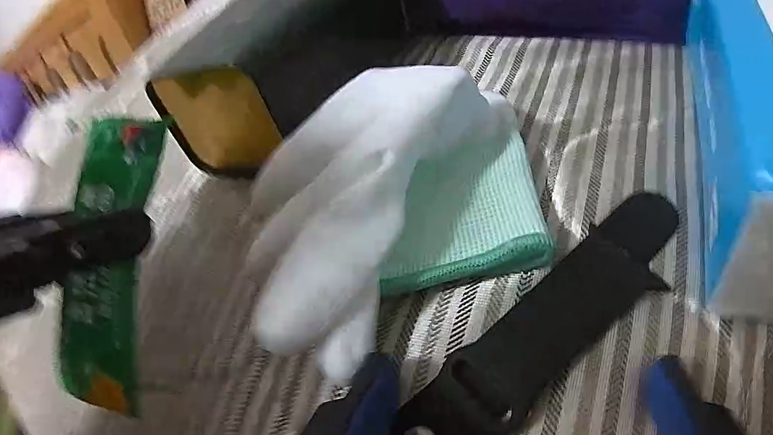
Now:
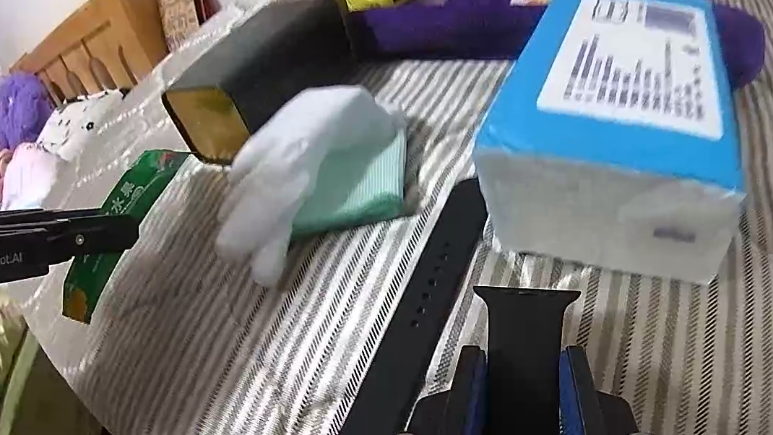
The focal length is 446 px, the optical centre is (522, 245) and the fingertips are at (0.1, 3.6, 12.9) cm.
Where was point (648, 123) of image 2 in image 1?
out of view
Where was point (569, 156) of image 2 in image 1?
out of view
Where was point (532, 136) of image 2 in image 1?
out of view
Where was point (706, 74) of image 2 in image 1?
out of view
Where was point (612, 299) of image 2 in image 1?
out of view
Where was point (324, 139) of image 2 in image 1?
[415, 147]
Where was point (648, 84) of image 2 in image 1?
out of view
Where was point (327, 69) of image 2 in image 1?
[375, 44]
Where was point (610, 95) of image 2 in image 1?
out of view
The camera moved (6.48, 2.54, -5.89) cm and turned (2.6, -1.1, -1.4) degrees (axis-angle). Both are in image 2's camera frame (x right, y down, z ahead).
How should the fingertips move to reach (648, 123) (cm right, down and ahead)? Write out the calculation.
In image 1: out of view, so can't triangulate
Estimated depth ≈ 13.6 cm
Right of the camera ≈ 4.0 cm
Down from the camera ≈ -3.9 cm
From the fingertips = (right, down, depth) - fingertips = (4.0, -3.9, 13.6) - (0.1, 3.6, 12.9) = (3.9, -7.5, 0.7) cm
Would closing now pinch that exact spot? no
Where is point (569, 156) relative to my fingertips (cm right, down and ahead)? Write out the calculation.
In image 1: out of view, so can't triangulate
Estimated depth ≈ 13.2 cm
Right of the camera = (x - centre x) × depth / focal length = (569 - 522) × 13.2 / 446 = 1.4 cm
Down from the camera = (y - centre y) × depth / focal length = (156 - 245) × 13.2 / 446 = -2.6 cm
From the fingertips = (right, down, depth) - fingertips = (1.4, -2.6, 13.2) - (0.1, 3.6, 12.9) = (1.3, -6.2, 0.3) cm
Would closing now pinch that exact spot? no
